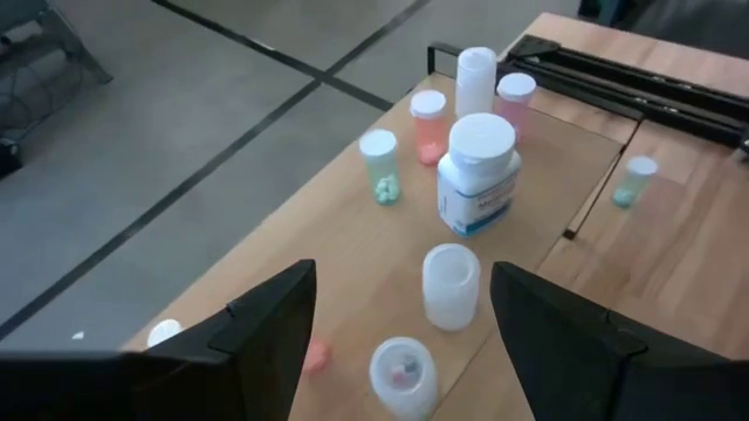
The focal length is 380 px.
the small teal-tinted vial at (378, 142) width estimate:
2.4 centimetres.
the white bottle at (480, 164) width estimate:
5.3 centimetres.
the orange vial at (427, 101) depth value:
28.9 centimetres.
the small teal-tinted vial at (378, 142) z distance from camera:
27.2 centimetres.
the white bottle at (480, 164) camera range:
22.5 centimetres.
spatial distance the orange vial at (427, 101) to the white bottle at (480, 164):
8.9 centimetres.
